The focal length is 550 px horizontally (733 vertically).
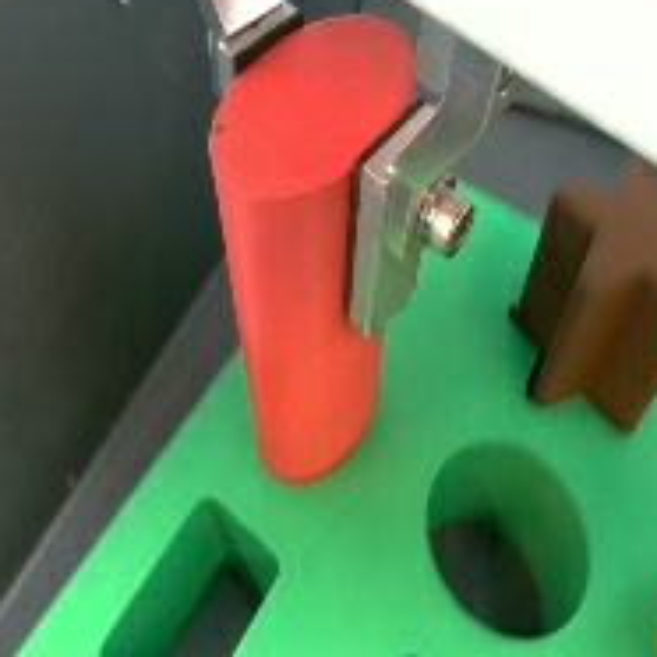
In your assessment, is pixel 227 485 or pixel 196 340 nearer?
pixel 227 485

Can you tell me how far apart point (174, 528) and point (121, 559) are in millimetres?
19

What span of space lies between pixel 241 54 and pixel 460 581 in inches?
6.80

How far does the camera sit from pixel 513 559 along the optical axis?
22.8 centimetres

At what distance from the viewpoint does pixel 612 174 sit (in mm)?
347

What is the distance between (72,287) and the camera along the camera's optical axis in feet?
0.78

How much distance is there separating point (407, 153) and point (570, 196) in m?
0.10

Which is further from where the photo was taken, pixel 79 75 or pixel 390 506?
pixel 79 75

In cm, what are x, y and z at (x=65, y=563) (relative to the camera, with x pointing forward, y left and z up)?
(22.9, 11.4, -7.6)

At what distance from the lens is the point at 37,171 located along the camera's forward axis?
21.8 centimetres

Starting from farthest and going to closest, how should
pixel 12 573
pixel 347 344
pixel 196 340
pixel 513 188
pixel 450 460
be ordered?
1. pixel 513 188
2. pixel 196 340
3. pixel 12 573
4. pixel 450 460
5. pixel 347 344

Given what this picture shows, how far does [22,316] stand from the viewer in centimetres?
22.0

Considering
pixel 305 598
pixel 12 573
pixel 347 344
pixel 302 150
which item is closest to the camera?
pixel 302 150

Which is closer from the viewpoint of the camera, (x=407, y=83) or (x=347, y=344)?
(x=407, y=83)

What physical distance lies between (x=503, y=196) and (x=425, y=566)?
0.21 metres

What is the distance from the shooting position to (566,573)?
19.8cm

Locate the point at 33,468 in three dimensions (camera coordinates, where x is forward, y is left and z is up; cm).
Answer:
(23.1, 12.9, -4.6)

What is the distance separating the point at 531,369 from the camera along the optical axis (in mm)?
216

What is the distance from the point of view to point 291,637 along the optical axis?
16.8 centimetres

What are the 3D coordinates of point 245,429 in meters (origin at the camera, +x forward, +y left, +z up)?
(0.204, 0.031, -0.028)

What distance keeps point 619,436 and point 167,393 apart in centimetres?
19.7

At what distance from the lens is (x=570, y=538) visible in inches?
7.71

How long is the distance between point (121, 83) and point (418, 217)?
7.41 inches
